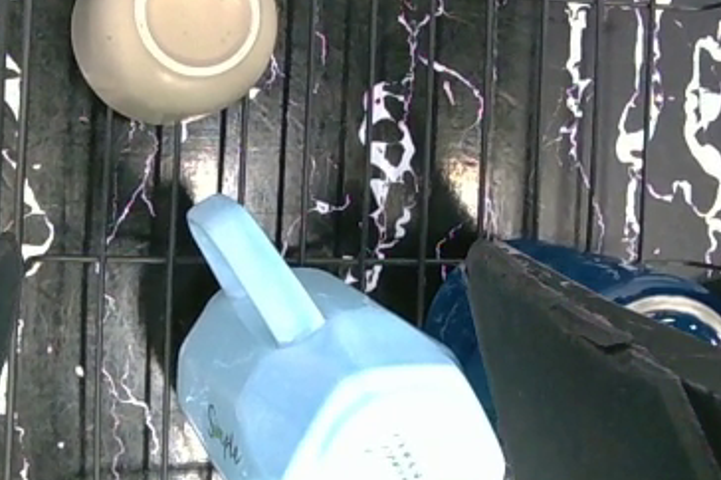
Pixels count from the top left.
If the photo were a map with north at the top, would the light blue mug at (x=353, y=445) be south of the beige handled mug at (x=177, y=4)? Yes.
If the image is cropped to the columns between its left edge and the light blue mug at (x=353, y=445)'s center, is the beige handled mug at (x=177, y=4)'s center inside the crop? Yes.
